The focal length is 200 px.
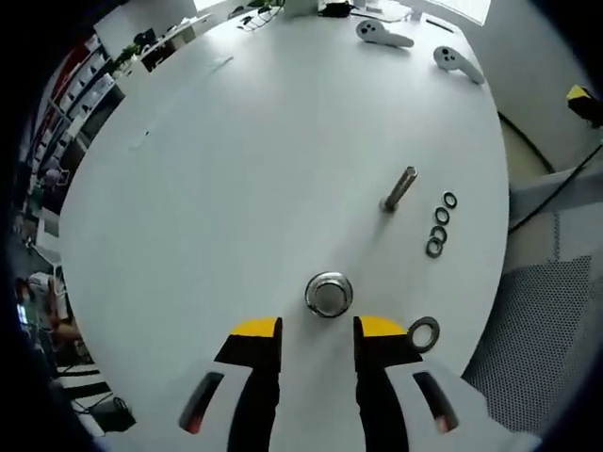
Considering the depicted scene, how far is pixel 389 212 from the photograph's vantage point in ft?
0.578

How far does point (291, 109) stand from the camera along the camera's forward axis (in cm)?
22.1

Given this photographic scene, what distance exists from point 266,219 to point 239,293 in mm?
72

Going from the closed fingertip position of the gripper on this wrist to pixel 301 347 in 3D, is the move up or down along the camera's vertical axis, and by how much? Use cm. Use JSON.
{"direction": "down", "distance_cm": 5.0}

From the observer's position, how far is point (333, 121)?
0.211 m

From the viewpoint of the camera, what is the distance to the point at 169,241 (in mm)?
183

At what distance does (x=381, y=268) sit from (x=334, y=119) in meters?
0.176

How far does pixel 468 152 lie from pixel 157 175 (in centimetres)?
43.1

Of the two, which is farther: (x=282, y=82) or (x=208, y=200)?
(x=282, y=82)

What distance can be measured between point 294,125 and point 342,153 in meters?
0.071

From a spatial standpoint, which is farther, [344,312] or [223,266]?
[223,266]

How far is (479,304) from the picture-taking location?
0.475 ft

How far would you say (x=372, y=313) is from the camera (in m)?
0.154

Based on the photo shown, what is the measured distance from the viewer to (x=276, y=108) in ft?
0.735

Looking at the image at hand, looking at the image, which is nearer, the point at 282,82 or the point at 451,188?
the point at 451,188

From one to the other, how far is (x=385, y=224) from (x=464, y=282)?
103mm

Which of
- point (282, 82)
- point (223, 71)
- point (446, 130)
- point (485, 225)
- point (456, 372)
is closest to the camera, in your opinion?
point (456, 372)

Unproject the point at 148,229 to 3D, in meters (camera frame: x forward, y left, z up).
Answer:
(0.190, 0.215, 0.001)

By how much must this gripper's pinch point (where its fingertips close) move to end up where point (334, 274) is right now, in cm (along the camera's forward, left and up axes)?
(3.8, -1.8, 1.4)

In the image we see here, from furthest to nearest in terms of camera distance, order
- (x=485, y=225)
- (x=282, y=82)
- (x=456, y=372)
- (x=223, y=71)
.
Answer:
(x=223, y=71), (x=282, y=82), (x=485, y=225), (x=456, y=372)

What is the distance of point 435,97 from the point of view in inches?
8.85

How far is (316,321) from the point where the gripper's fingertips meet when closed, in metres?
0.040

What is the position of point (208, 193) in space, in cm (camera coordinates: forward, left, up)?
(19.5, 11.8, 4.0)

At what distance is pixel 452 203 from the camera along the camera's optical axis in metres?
0.175

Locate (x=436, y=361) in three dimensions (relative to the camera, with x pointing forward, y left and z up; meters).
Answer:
(0.134, -0.116, -0.126)

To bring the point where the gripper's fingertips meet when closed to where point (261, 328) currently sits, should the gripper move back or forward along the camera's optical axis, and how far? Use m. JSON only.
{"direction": "back", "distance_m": 0.035}

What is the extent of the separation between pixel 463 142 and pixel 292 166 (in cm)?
23.1
